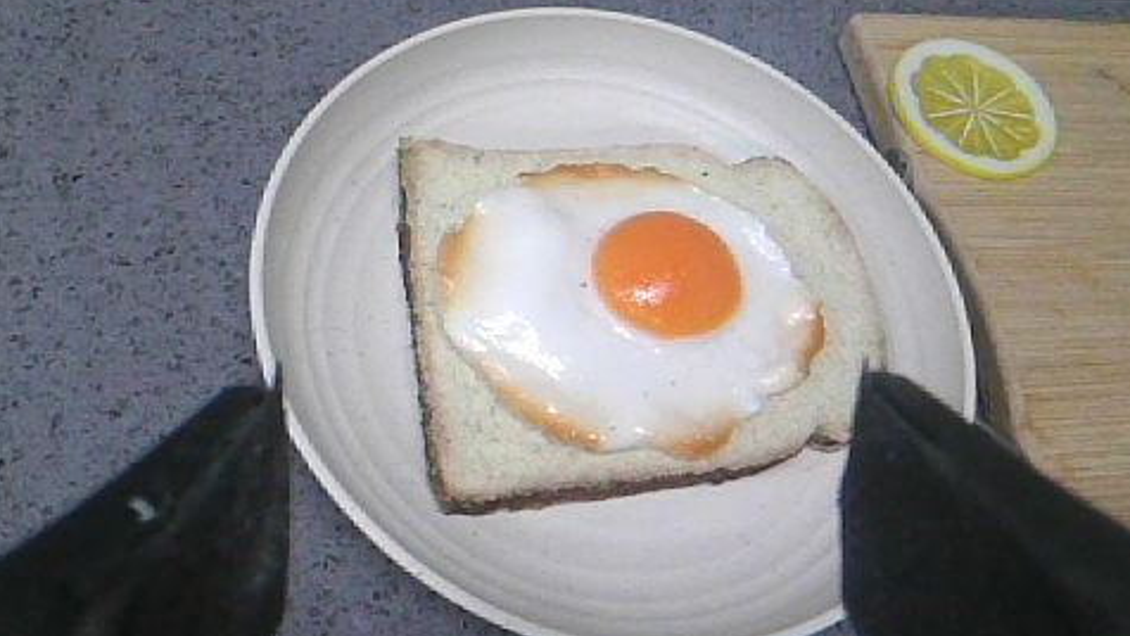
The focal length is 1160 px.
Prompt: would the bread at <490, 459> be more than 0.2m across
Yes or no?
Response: No

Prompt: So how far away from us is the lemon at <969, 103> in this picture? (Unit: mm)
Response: The camera is 399mm from the lemon at <969, 103>.

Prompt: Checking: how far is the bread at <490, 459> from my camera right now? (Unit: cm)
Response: Close to 28.6cm.

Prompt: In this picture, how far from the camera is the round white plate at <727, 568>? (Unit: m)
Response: Close to 0.297m.

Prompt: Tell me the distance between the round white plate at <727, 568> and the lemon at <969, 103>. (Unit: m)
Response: My estimate is 0.189m.

